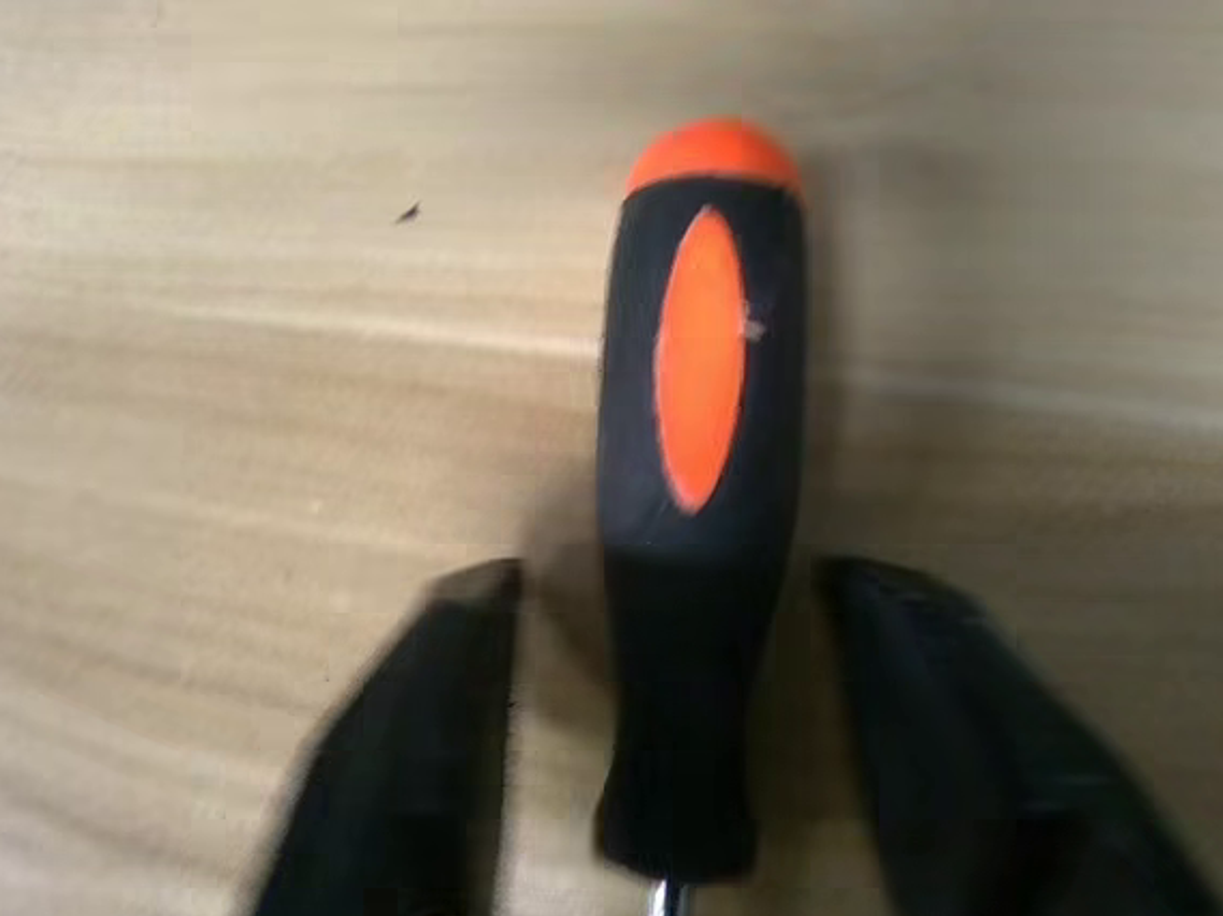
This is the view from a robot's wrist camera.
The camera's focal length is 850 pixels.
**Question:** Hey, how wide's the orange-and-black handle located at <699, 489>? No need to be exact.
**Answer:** The real-world width of the orange-and-black handle located at <699, 489> is close to 23 millimetres.

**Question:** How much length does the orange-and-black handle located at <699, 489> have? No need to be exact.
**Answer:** From one end to the other, the orange-and-black handle located at <699, 489> is roughly 90 millimetres.

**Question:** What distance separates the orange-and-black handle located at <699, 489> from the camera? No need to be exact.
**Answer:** Along the camera's viewing axis, the orange-and-black handle located at <699, 489> is 96 millimetres out.

